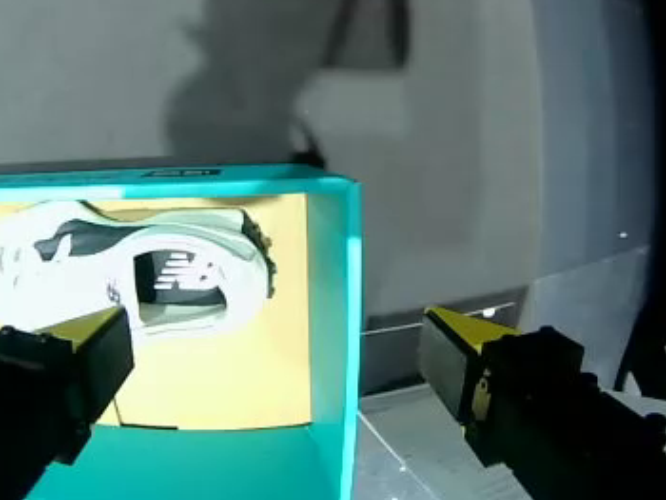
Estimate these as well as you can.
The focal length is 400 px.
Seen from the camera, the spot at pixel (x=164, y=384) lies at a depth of 37.7cm.
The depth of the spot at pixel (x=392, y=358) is 43.6cm.
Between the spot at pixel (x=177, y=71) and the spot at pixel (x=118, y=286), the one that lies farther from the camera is the spot at pixel (x=177, y=71).
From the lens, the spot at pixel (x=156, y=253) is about 30.1cm away.
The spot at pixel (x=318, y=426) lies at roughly 38.4cm from the camera.
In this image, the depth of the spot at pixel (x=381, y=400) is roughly 42.9cm.
